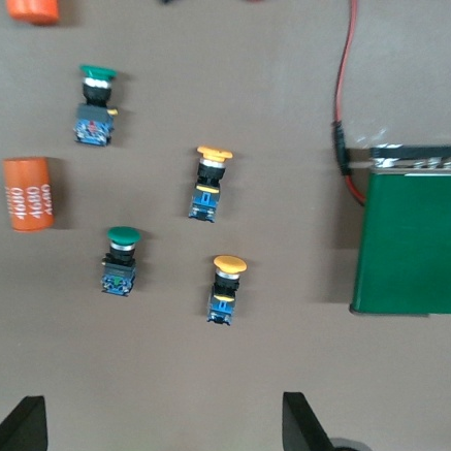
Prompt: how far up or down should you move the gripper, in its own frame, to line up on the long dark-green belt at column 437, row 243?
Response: The gripper should go 5.1 cm up.

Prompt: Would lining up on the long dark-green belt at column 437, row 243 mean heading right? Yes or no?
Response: yes

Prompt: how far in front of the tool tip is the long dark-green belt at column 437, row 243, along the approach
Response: About 23.9 cm along the axis.

